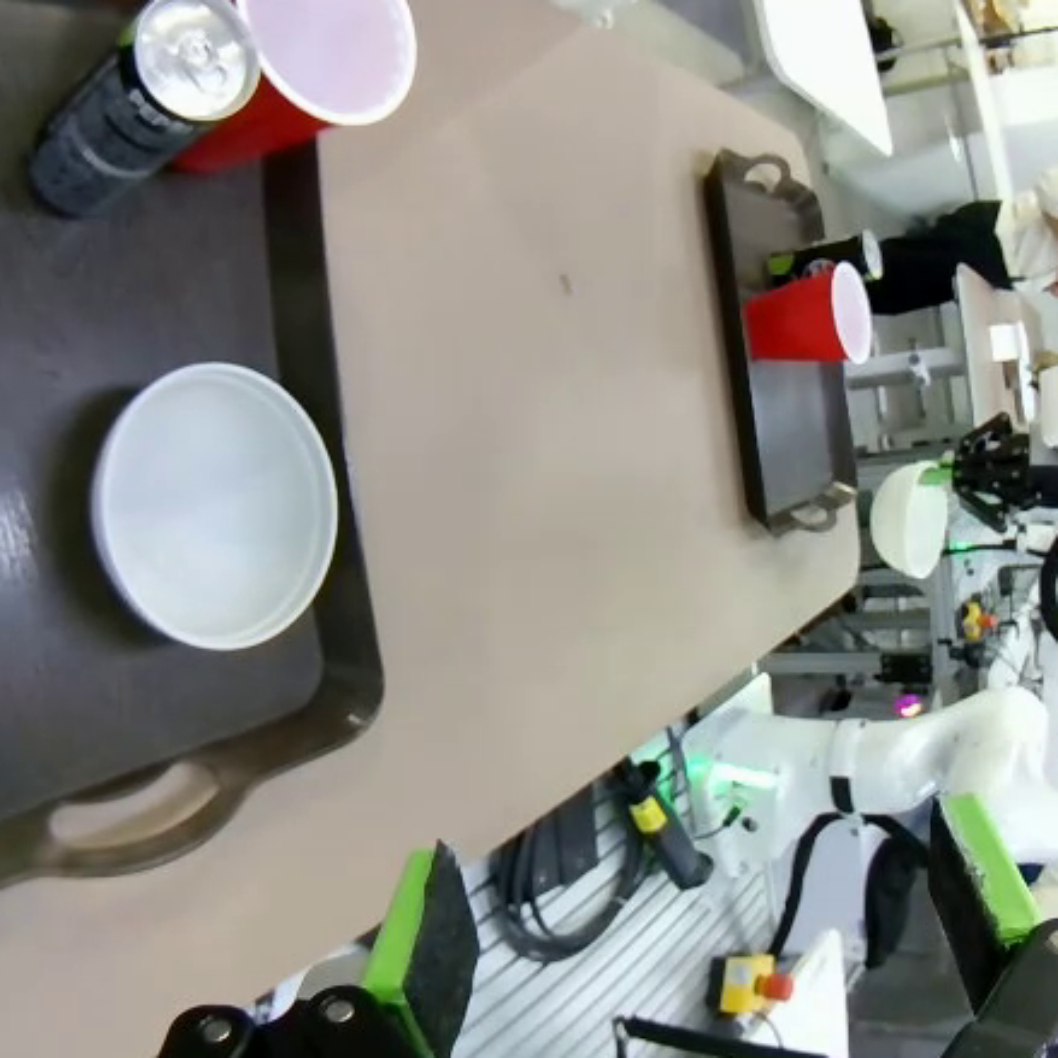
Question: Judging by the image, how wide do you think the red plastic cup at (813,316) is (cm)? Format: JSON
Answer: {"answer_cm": 7.9}

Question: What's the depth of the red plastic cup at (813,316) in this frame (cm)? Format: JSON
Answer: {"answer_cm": 80.0}

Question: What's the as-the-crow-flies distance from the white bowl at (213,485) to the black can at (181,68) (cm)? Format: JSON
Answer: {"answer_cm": 18.8}

